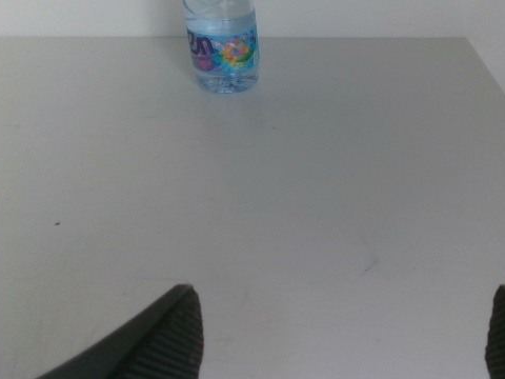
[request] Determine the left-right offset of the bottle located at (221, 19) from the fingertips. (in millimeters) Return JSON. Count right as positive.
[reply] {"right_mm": -100}
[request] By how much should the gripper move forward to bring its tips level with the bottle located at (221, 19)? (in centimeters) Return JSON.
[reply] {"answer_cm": 36.0}
